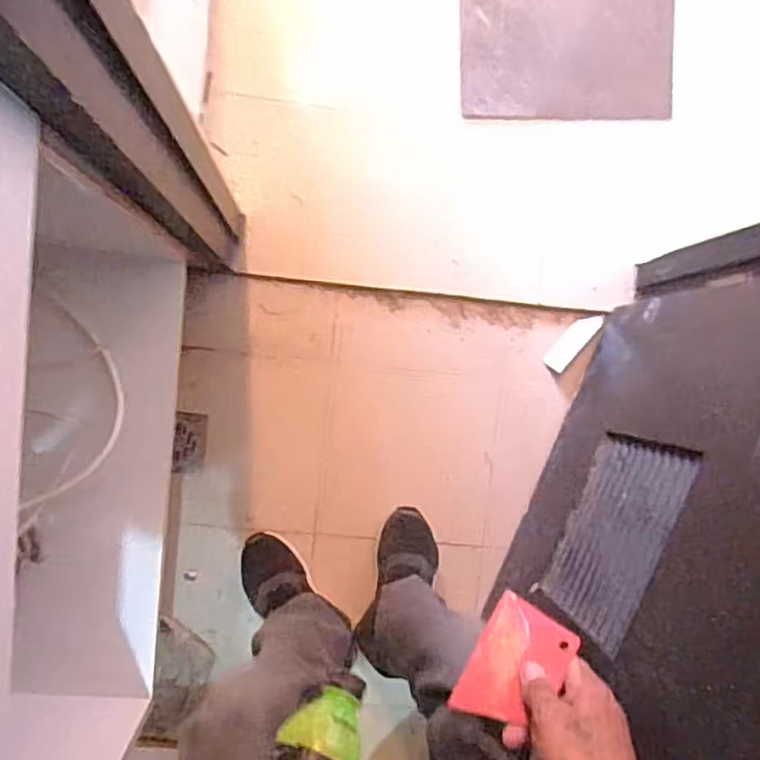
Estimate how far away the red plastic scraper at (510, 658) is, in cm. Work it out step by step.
Endpoints: (524, 599), (467, 714)
Physical size ≈ 11.2 cm
Size in pixels = sqrt((524 - 467)^2 + (714 - 599)^2) = 128 px
Focal length ≈ 660 px
Distance = focal length * physical size / size in pixels = 660 * 11.2 / 128 = 57.7 cm
